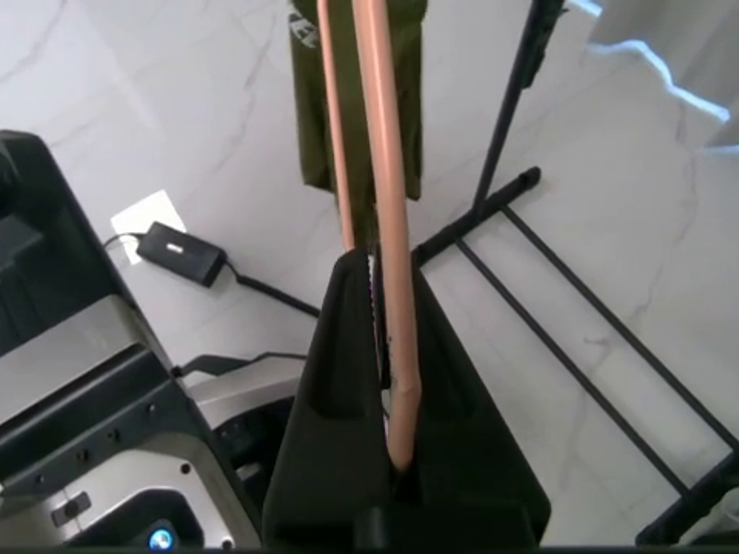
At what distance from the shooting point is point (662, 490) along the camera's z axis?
101.5 centimetres

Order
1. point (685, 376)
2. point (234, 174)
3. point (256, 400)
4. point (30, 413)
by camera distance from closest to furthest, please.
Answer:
point (30, 413) < point (256, 400) < point (685, 376) < point (234, 174)

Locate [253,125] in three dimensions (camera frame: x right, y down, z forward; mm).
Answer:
(-321, -416, 1344)

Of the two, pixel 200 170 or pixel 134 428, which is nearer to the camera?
pixel 134 428

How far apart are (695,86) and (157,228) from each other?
1.381 metres

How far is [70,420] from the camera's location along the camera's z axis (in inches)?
14.34

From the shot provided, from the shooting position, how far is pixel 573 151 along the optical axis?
1290 mm

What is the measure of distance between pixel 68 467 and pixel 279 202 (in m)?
0.961

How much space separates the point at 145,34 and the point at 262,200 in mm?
704

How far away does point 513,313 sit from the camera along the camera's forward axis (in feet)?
3.763

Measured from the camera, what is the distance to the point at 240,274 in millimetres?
1185

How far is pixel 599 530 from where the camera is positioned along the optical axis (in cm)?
99.3

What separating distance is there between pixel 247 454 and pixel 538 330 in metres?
0.671

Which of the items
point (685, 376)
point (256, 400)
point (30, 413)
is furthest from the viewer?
point (685, 376)

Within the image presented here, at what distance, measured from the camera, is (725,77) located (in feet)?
4.050

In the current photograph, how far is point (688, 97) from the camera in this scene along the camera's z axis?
132.2 cm

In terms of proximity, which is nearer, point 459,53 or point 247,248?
point 247,248

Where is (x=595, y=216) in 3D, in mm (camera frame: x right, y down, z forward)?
(531, -145, 1225)

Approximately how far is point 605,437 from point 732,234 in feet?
1.863

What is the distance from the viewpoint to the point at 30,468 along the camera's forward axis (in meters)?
0.356

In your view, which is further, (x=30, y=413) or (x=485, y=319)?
(x=485, y=319)

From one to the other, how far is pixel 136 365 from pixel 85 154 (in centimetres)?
116.9

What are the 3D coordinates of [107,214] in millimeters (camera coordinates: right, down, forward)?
(-682, -162, 1238)
